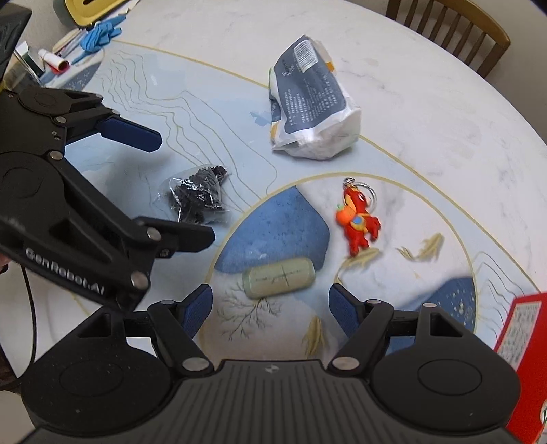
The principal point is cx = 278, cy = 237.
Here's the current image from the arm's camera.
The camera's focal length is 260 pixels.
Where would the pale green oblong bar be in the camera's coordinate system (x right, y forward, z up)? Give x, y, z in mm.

(5, 172, -34)

